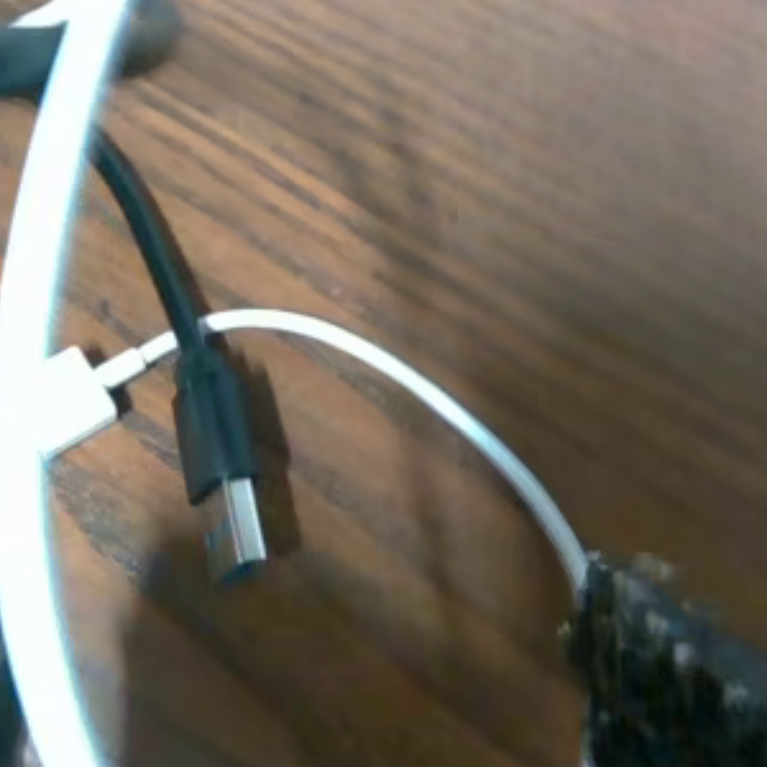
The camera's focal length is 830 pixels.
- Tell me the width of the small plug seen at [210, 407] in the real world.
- 12 millimetres.
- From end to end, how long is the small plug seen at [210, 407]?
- 36 millimetres.
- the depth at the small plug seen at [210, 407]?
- 133 millimetres.
